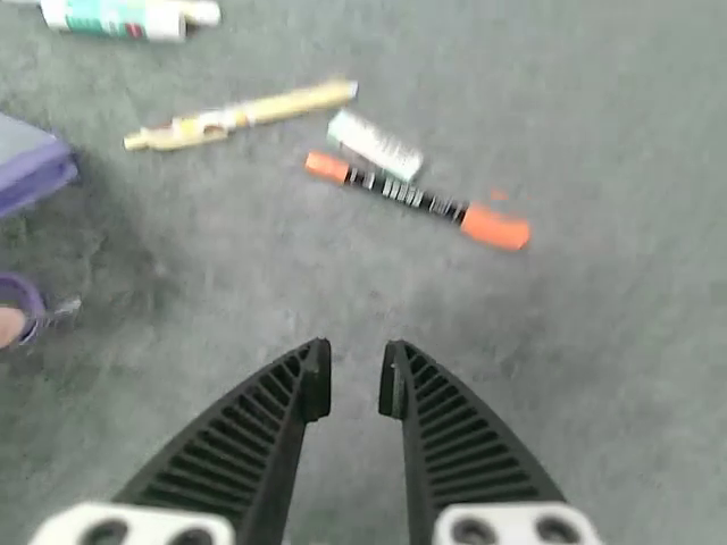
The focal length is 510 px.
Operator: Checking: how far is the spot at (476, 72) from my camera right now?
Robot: About 346 mm
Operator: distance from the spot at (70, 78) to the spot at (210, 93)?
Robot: About 83 mm
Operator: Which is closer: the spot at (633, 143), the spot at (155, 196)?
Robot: The spot at (155, 196)
